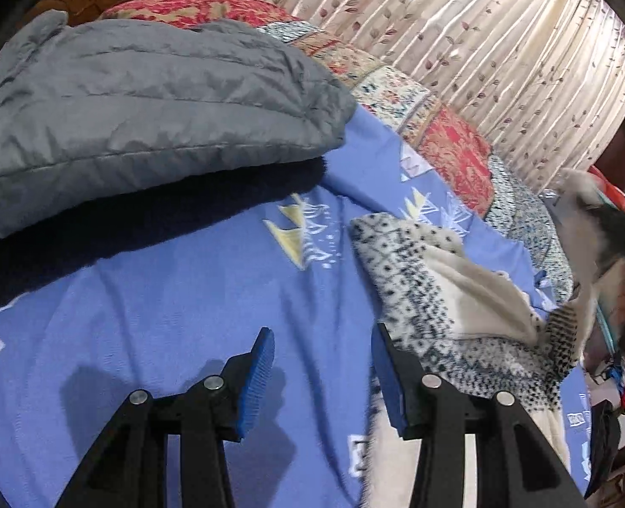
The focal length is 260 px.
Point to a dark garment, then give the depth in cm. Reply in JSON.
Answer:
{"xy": [129, 221], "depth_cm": 16.9}

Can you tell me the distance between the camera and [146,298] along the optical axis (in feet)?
0.561

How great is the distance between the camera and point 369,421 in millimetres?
176

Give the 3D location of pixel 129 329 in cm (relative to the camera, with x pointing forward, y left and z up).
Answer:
(14.6, 13.2, -5.1)

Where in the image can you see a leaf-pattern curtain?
(488, 57)

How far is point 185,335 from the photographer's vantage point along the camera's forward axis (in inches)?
6.58

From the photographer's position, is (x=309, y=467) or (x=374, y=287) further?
(x=374, y=287)

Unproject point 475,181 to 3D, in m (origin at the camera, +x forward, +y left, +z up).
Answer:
(0.498, -0.374, 0.173)

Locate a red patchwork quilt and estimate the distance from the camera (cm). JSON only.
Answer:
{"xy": [454, 149], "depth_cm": 51.1}

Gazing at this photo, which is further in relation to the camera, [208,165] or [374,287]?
[374,287]

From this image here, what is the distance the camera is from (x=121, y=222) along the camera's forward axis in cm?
16.3

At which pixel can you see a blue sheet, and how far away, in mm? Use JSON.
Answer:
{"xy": [172, 301], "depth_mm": 180}

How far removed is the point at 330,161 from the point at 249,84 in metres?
0.208

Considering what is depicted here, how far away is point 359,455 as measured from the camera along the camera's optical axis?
151mm

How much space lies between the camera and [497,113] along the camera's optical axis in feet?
2.942

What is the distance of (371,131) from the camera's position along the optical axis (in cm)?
43.8

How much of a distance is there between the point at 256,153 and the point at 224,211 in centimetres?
7.3

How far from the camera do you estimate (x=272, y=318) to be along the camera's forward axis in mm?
209

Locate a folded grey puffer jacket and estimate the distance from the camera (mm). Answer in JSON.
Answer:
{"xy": [150, 107], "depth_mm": 130}

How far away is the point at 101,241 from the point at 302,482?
0.754 ft

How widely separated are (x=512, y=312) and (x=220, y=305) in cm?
34.4

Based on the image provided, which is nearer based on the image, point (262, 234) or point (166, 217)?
point (166, 217)
